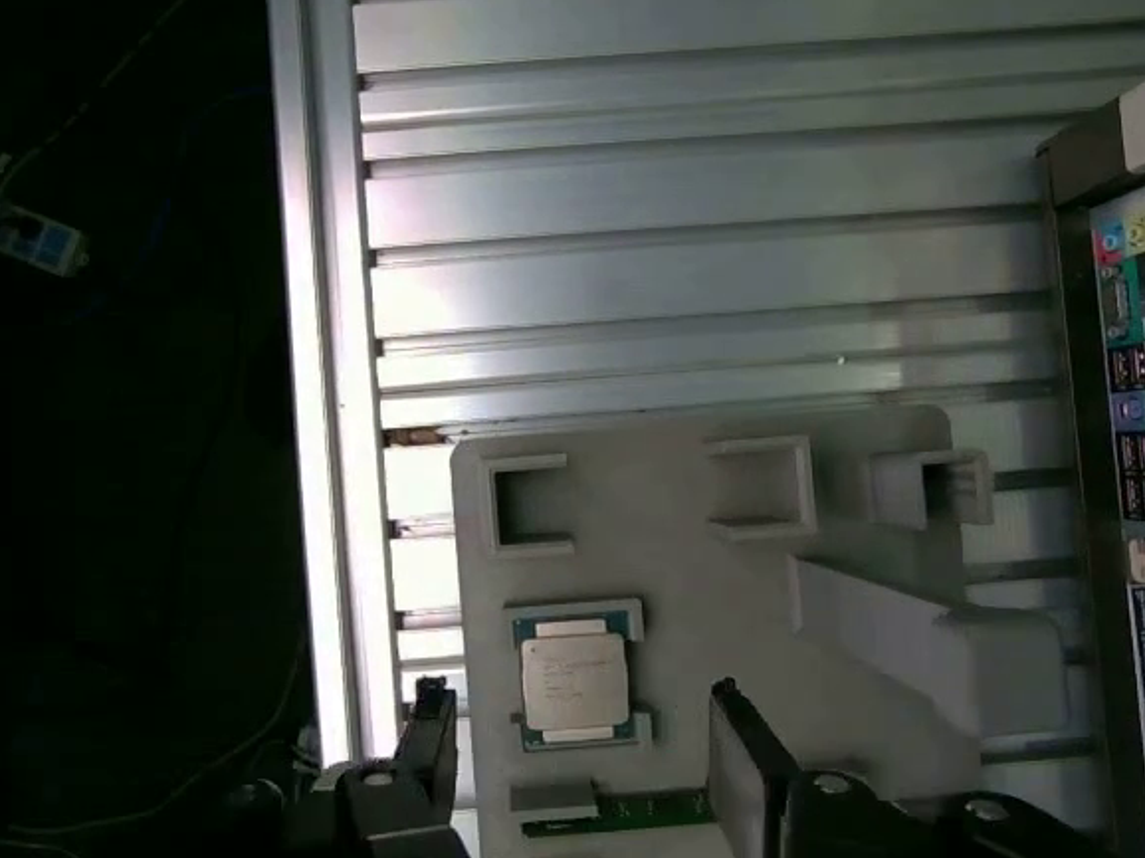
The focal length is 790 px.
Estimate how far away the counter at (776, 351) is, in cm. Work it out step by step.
Physical size ≈ 33.9 cm
Endpoints: (294, 351), (1062, 351)
Size in the image = 1062 − 294 = 768 px
Distance from the camera = focal length × physical size / size in the image = 790 × 33.9 / 768 = 34.9 cm
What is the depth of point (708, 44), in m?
0.347
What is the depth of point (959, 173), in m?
0.345
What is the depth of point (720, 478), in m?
0.337
